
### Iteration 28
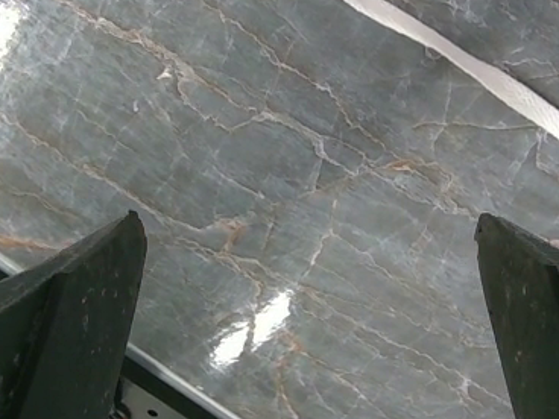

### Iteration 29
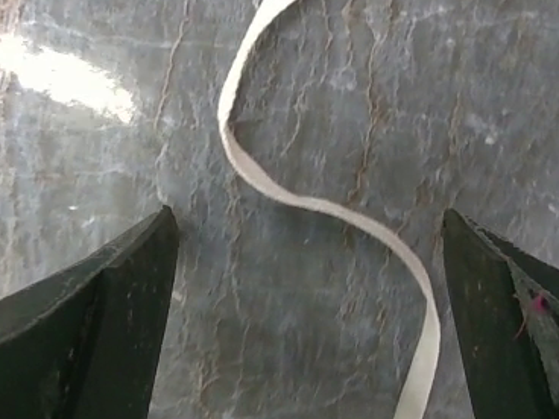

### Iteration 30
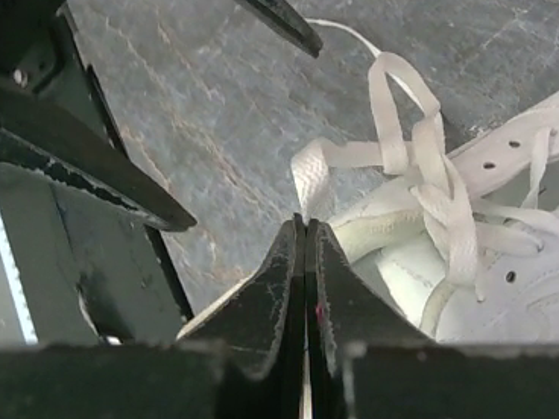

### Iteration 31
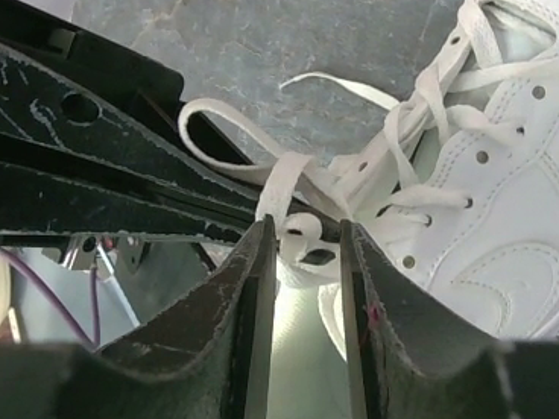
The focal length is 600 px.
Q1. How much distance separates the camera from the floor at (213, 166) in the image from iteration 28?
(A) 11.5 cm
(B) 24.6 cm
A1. B

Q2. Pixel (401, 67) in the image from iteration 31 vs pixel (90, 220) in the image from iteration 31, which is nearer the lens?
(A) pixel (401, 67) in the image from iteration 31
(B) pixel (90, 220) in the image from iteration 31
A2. B

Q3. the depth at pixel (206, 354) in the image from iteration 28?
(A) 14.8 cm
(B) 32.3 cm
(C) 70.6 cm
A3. B

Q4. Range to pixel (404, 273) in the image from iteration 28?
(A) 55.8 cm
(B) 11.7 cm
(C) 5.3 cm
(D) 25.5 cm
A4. D

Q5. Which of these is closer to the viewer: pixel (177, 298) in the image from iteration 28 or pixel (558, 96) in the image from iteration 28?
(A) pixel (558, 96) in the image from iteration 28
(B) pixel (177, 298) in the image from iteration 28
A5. A

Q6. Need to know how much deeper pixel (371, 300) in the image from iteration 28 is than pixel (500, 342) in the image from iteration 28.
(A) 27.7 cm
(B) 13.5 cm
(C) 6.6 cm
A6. B

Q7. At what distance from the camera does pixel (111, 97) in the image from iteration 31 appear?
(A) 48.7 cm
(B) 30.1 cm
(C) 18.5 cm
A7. C

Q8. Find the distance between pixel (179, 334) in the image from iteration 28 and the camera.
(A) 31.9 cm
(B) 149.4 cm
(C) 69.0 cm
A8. A

